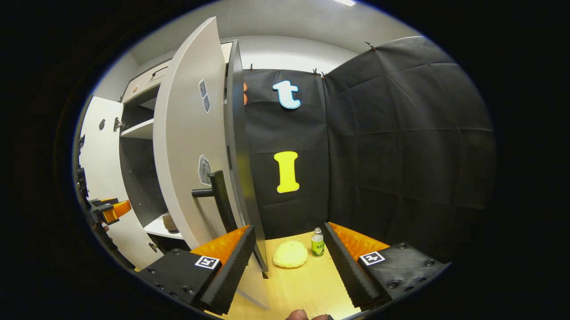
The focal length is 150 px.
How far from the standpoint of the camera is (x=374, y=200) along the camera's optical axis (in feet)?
2.324

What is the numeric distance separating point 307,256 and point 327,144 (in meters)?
0.892

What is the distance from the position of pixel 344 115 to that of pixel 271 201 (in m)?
0.854

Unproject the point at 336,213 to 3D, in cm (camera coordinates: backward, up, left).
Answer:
(-104.7, -46.3, -41.1)

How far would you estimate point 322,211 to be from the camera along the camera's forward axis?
1.113m

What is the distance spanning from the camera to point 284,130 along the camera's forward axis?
0.976 meters

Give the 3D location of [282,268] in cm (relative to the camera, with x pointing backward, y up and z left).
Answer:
(-52.4, -58.8, 1.7)

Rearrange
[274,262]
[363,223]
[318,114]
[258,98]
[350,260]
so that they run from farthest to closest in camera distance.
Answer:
1. [318,114]
2. [258,98]
3. [363,223]
4. [274,262]
5. [350,260]

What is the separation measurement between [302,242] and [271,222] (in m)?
0.324

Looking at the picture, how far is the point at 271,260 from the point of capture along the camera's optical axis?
1.947 ft

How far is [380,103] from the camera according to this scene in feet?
1.886

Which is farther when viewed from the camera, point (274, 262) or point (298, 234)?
point (298, 234)

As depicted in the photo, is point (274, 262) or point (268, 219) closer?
point (274, 262)

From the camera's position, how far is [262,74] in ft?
2.960

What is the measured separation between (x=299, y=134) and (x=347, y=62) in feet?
2.376

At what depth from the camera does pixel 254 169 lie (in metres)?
0.929

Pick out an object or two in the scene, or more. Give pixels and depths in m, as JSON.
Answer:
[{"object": "small green-labelled bottle", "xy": [316, 243], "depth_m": 0.554}]

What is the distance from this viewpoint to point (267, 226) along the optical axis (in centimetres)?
97.3
